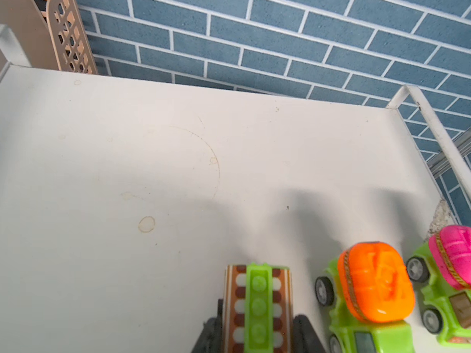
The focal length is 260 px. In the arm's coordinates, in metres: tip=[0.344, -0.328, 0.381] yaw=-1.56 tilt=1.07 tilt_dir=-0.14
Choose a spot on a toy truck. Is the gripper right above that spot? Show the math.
Toy truck: pixel (259, 297)
Going straight down, the gripper lands at: (257, 320)
Error right in the image ≈ -0.005 m
Error up in the image ≈ 0.003 m
Image right, in the arm's axes = (cos(yaw), sin(yaw)) = (cos(-1.56), sin(-1.56)) = (0.011, -1.000)
Image up, in the arm's axes = (-sin(yaw), cos(yaw)) = (1.000, 0.011)
Move = error right × image right + error up × image up = -0.005 × (0.011, -1.000) + 0.003 × (1.000, 0.011) = (0.003, 0.005) m
Goal = tip + move = (0.344, -0.328) + (0.003, 0.005) = (0.347, -0.323) m
Distance to move = √(0.003² + 0.005²) = 0.006 m
Lined up (within 0.02 m)? 0.006 < 0.02, so yes
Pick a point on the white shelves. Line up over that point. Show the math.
White shelves: pixel (96, 206)
Going straight down, the gripper lands at: (257, 320)
Error right in the image ≈ -0.076 m
Error up in the image ≈ 0.049 m
Image right, in the arm's axes = (cos(yaw), sin(yaw)) = (cos(-1.56), sin(-1.56)) = (0.011, -1.000)
Image up, in the arm's axes = (-sin(yaw), cos(yaw)) = (1.000, 0.011)
Move = error right × image right + error up × image up = -0.076 × (0.011, -1.000) + 0.049 × (1.000, 0.011) = (0.048, 0.077) m
Goal = tip + move = (0.344, -0.328) + (0.048, 0.077) = (0.392, -0.251) m
Distance to move = √(0.048² + 0.077²) = 0.091 m
Lined up already (within 0.02 m)? 0.091 ≥ 0.02, so no
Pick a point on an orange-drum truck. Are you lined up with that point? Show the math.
Orange-drum truck: pixel (373, 282)
Going straight down, the gripper lands at: (257, 320)
Error right in the image ≈ 0.045 m
Error up in the image ≈ 0.012 m
Image right, in the arm's axes = (cos(yaw), sin(yaw)) = (cos(-1.56), sin(-1.56)) = (0.011, -1.000)
Image up, in the arm's axes = (-sin(yaw), cos(yaw)) = (1.000, 0.011)
Move = error right × image right + error up × image up = 0.045 × (0.011, -1.000) + 0.012 × (1.000, 0.011) = (0.012, -0.045) m
Goal = tip + move = (0.344, -0.328) + (0.012, -0.045) = (0.356, -0.373) m
Distance to move = √(0.012² + (-0.045)²) = 0.047 m
Lined up (within 0.02 m)? 0.047 ≥ 0.02, so no
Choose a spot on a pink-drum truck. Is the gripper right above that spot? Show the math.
Pink-drum truck: pixel (466, 261)
Going straight down, the gripper lands at: (257, 320)
Error right in the image ≈ 0.101 m
Error up in the image ≈ 0.024 m
Image right, in the arm's axes = (cos(yaw), sin(yaw)) = (cos(-1.56), sin(-1.56)) = (0.011, -1.000)
Image up, in the arm's axes = (-sin(yaw), cos(yaw)) = (1.000, 0.011)
Move = error right × image right + error up × image up = 0.101 × (0.011, -1.000) + 0.024 × (1.000, 0.011) = (0.025, -0.101) m
Goal = tip + move = (0.344, -0.328) + (0.025, -0.101) = (0.369, -0.429) m
Distance to move = √(0.025² + (-0.101)²) = 0.104 m
Lined up (within 0.02 m)? 0.104 ≥ 0.02, so no
